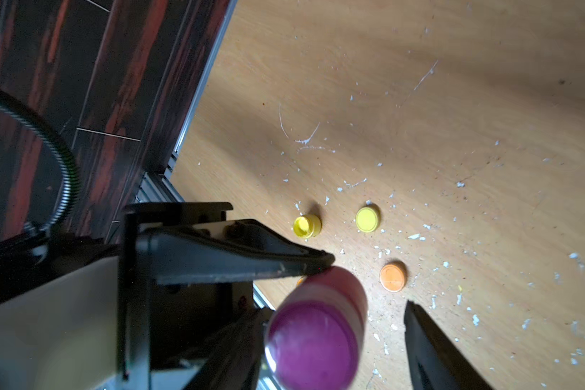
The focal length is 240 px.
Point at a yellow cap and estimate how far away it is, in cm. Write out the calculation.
Position in the image: (367, 219)
Edges: (367, 206), (367, 232)
Apparent span = 232 - 206 = 26 px
Physical span: about 3.3 cm
Depth = focal length * physical span / apparent span = 240 * 3.3 / 26 = 30.5 cm
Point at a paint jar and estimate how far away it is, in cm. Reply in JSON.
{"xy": [315, 344], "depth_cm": 7.6}
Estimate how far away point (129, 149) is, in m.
0.587
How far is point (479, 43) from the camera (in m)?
0.285
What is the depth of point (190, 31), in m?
0.565
